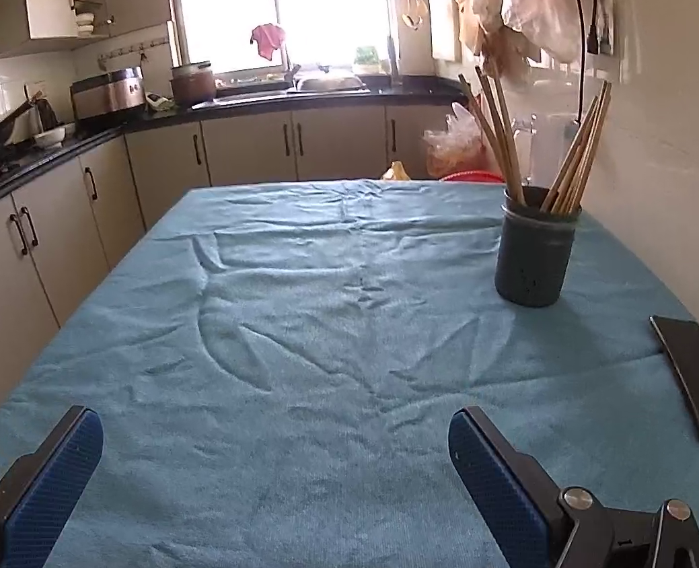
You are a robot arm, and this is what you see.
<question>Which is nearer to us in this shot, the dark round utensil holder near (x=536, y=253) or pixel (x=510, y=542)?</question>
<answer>Pixel (x=510, y=542) is nearer.</answer>
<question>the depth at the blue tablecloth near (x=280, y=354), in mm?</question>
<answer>Its depth is about 331 millimetres.</answer>
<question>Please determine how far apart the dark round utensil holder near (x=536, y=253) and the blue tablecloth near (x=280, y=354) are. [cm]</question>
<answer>approx 25.1 centimetres</answer>
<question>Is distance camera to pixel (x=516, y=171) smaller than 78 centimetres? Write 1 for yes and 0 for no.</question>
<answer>1</answer>
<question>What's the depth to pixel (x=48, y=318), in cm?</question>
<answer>Its depth is about 102.1 centimetres.</answer>
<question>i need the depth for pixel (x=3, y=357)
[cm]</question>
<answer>I'd estimate 80.7 centimetres.</answer>
